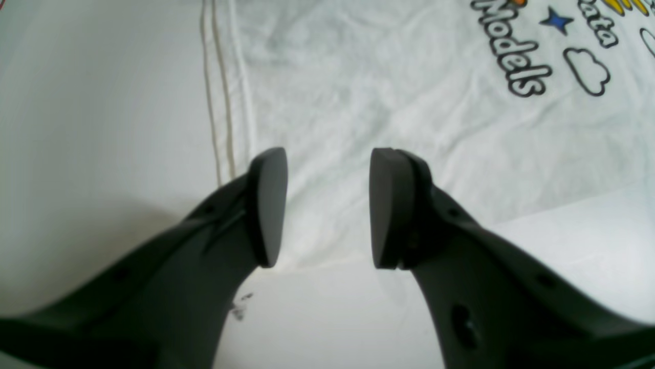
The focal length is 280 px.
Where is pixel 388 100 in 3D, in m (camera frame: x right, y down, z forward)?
(0.028, -0.044, 0.140)

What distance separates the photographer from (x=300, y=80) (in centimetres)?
14.5

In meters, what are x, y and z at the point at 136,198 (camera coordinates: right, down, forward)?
(-0.096, 0.005, 0.134)

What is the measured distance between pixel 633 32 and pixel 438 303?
190 millimetres

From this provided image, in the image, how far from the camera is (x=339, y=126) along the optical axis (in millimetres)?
138

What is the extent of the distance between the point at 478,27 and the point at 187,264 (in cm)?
17.6

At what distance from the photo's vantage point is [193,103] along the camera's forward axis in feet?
0.478

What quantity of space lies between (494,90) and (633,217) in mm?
83

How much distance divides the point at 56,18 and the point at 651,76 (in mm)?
338

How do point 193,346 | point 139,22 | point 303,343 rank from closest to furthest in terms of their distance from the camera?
point 193,346 → point 303,343 → point 139,22

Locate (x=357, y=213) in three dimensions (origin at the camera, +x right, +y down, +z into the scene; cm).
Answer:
(1.1, 1.2, 12.6)

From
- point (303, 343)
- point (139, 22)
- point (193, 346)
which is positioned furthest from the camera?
point (139, 22)

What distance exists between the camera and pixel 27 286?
127mm

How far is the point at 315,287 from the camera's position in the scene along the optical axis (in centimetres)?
12.1

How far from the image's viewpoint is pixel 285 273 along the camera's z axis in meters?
0.123

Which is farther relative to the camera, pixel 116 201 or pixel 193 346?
pixel 116 201

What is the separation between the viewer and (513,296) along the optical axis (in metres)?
0.055

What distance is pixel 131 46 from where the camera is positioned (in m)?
0.157

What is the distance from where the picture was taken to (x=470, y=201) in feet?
0.412

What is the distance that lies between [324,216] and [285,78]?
0.076 meters

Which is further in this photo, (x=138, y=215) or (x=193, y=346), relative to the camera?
(x=138, y=215)

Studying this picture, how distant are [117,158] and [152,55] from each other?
6.2cm

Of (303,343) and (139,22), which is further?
(139,22)
